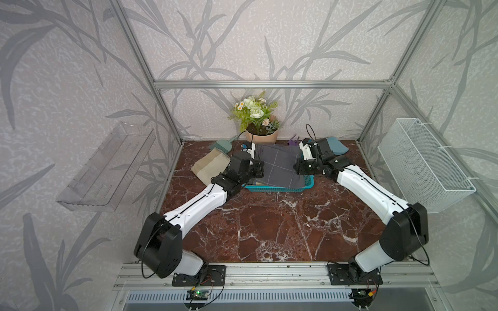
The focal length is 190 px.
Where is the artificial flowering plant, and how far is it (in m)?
(253, 114), 0.913 m
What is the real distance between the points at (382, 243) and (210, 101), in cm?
98.1
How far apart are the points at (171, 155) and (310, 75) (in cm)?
93.9
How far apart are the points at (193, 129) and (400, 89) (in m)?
1.158
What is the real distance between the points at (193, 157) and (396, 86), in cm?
114.9
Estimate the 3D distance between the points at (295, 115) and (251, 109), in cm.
34.7
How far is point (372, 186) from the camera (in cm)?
50.2
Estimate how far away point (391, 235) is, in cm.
44.8
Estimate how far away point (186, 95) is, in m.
1.028
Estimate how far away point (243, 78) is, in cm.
96.1
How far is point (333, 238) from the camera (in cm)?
84.6
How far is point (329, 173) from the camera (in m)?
0.597
